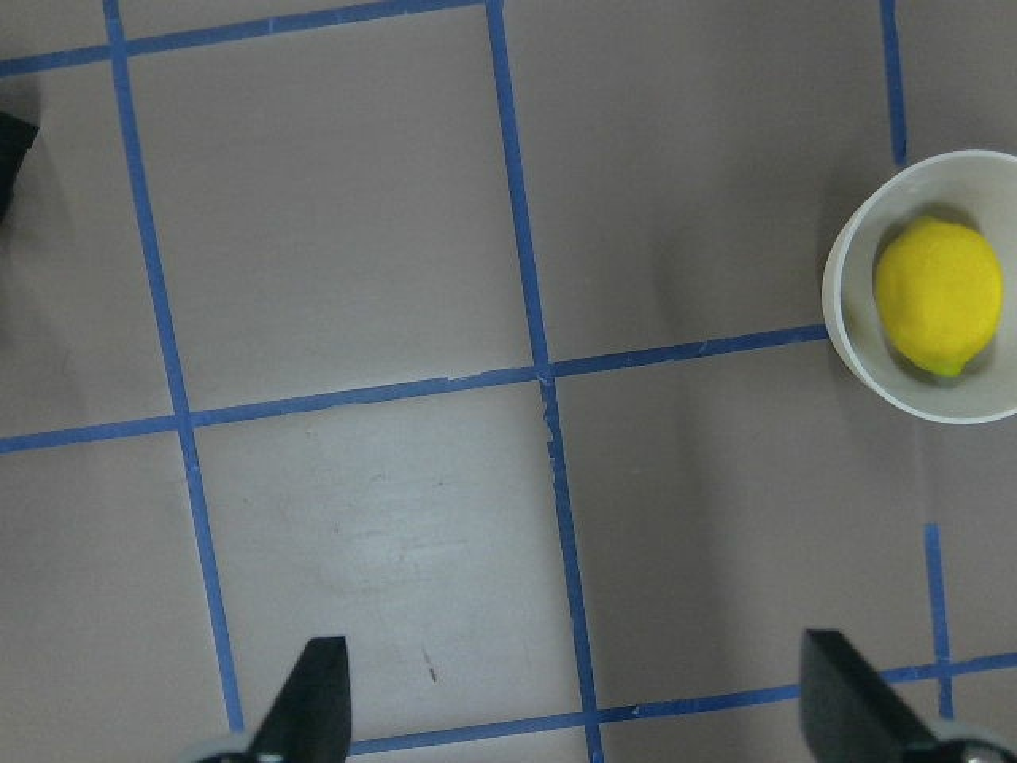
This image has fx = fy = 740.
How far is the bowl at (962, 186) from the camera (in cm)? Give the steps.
Physical size ≈ 13.9 cm
Edges: (919, 162), (919, 415)
Apparent size = 415 - 162 = 253 px
Depth = focal length · physical size / apparent size = 740 · 13.9 / 253 = 40.7 cm
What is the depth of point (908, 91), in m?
0.46
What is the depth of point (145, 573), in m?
0.49
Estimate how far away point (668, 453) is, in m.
0.48
